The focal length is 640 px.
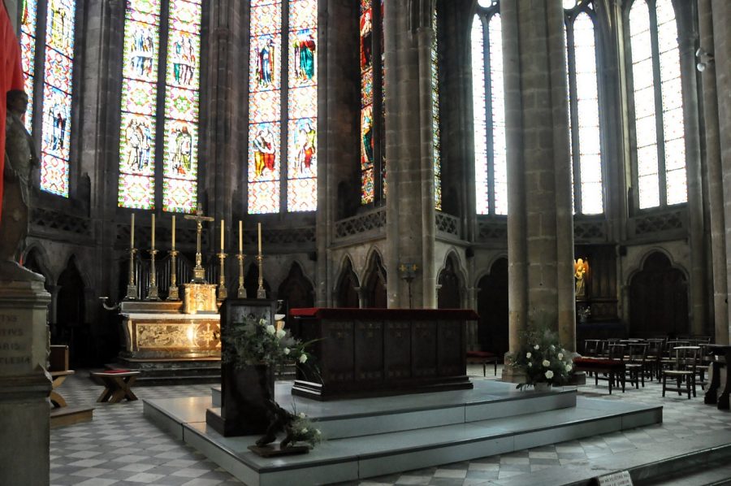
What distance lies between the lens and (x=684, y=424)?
8.10 m

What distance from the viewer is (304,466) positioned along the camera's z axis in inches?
207

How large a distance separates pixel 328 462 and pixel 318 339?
224 cm

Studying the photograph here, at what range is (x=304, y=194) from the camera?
848 inches

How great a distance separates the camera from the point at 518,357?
355 inches

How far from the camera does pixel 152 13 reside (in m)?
21.0

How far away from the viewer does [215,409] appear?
753 cm

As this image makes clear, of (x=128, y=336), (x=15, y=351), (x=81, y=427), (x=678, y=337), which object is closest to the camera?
(x=15, y=351)

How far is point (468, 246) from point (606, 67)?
7817 millimetres

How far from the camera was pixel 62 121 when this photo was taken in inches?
742

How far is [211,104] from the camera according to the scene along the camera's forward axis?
21172 millimetres

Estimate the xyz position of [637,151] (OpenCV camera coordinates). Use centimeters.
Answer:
(902, -303, 2127)

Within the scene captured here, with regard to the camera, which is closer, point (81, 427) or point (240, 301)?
point (240, 301)

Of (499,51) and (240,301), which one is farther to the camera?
(499,51)

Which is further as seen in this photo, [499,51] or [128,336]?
[499,51]

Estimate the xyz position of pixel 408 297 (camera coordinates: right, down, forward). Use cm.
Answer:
(112, 142, 1655)

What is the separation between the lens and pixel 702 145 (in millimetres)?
18672

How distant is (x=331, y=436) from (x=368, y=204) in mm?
14409

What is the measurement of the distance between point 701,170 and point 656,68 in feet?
13.4

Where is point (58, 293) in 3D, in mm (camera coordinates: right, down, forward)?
(-8629, 1429, 18031)

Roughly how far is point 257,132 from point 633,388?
14.9 meters

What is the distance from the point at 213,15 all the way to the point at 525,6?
41.2 ft

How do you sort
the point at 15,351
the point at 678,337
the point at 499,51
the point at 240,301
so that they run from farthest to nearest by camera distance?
the point at 499,51
the point at 678,337
the point at 240,301
the point at 15,351
